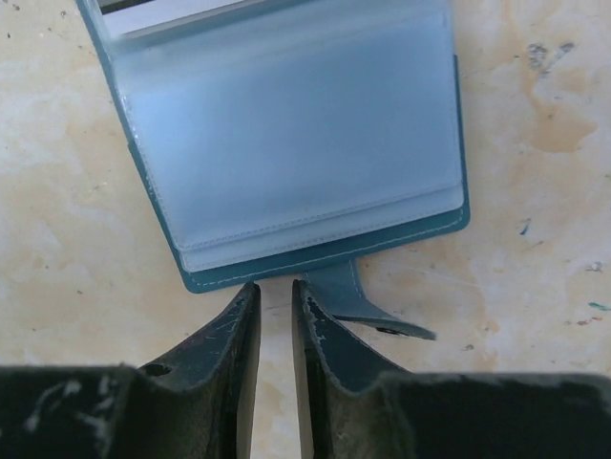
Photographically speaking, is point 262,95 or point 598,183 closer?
point 262,95

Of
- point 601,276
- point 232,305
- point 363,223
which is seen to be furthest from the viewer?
point 601,276

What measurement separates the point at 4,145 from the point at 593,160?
198 millimetres

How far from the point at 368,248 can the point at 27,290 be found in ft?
0.415

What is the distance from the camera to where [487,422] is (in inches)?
1.25

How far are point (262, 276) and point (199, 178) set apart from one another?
0.042 m

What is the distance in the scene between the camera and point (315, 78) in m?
0.120

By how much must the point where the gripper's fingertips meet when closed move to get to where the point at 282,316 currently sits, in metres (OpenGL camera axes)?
(0.002, -0.012, -0.012)

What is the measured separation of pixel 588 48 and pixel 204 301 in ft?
0.504

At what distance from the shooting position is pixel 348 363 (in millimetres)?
78

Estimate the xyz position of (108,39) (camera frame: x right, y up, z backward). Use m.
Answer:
(-0.056, 0.054, -0.114)

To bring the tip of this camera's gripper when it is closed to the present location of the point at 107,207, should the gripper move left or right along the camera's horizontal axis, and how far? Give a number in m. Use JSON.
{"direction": "left", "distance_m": 0.058}

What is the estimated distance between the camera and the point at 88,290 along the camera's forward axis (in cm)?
15.0

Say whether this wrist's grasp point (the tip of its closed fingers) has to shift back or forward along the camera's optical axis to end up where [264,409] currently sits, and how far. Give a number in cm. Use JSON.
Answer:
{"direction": "forward", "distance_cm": 2.9}

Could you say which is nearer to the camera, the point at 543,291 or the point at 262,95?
the point at 262,95

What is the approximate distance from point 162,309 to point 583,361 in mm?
177

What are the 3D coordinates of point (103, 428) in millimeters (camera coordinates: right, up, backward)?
(-15, -15, -30)

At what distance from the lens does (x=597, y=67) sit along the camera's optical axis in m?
0.134

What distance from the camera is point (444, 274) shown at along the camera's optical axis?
0.520 ft

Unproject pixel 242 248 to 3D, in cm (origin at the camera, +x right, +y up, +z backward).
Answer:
(-2.1, -0.6, -13.7)

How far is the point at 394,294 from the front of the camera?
160mm

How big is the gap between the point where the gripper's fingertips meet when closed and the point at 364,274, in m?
0.034

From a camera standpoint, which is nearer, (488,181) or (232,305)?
(232,305)

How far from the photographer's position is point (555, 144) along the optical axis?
0.143 metres

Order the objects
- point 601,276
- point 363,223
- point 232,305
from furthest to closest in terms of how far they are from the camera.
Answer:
point 601,276 → point 363,223 → point 232,305

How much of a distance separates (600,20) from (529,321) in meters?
0.109

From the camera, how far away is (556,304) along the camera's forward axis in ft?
0.549
